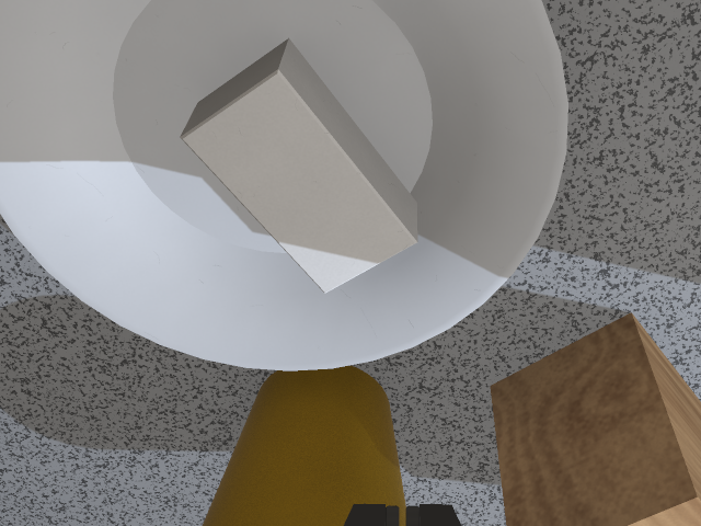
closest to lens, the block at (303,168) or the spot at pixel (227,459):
the block at (303,168)
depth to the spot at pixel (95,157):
0.234 m
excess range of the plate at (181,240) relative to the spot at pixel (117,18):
0.040 m
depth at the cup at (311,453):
0.243 m
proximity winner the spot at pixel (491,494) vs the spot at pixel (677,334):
the spot at pixel (677,334)
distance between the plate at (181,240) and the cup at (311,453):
0.078 m
